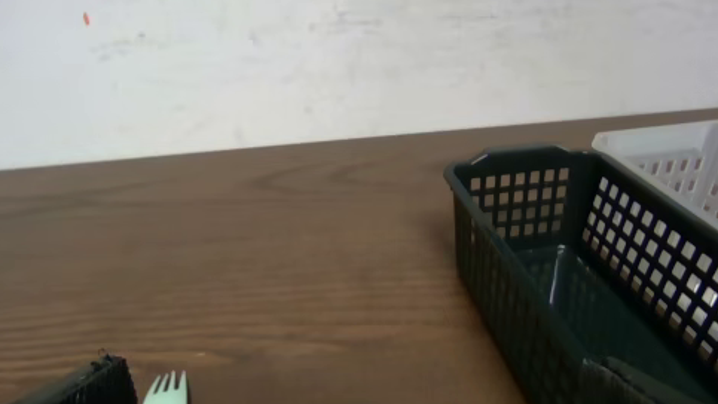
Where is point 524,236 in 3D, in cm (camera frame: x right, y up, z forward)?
(13.5, -2.9, 39.6)

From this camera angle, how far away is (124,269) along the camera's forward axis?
0.407m

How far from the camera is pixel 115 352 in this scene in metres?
0.325

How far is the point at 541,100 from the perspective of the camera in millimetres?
640

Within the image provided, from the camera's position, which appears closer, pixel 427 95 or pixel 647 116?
pixel 427 95

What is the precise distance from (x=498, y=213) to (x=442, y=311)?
92 millimetres

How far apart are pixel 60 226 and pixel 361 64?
0.372 metres

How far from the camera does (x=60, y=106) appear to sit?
1.848ft

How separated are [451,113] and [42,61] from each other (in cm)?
48.7

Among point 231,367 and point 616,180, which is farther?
point 616,180

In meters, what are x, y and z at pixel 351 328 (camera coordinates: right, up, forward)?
(-0.005, -0.090, 0.339)

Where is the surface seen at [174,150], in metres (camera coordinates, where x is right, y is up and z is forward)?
(-0.234, 0.065, 0.609)

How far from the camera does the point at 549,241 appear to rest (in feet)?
1.314

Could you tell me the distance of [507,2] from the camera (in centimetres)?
56.9

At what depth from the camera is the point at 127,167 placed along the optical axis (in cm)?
58.6

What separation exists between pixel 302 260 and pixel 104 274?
0.168 m

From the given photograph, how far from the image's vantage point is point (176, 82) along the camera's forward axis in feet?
1.858

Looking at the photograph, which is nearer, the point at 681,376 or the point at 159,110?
the point at 681,376

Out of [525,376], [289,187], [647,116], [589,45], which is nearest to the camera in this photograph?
[525,376]

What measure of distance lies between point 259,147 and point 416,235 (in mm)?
275

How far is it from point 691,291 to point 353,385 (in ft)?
0.693

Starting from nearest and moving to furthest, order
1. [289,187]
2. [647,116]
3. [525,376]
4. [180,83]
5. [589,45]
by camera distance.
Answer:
[525,376]
[289,187]
[180,83]
[589,45]
[647,116]

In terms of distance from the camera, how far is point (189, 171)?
0.567 meters
